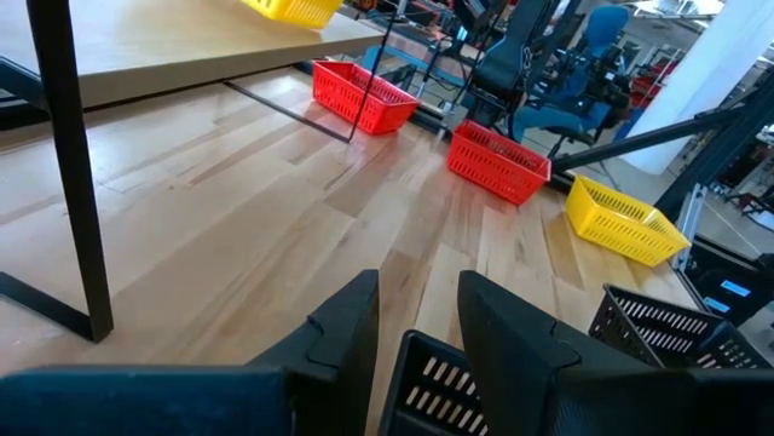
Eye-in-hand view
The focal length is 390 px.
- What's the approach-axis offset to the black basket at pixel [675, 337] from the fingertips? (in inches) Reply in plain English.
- Ignoring sideways offset, the black basket at pixel [675, 337] is ahead of the fingertips along the gripper's axis by 9.1 in.
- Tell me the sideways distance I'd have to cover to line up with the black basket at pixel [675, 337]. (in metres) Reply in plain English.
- The lateral shift required before the jaws line up with the black basket at pixel [675, 337] is 0.277 m right.
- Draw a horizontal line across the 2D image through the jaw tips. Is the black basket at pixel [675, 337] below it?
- Yes.
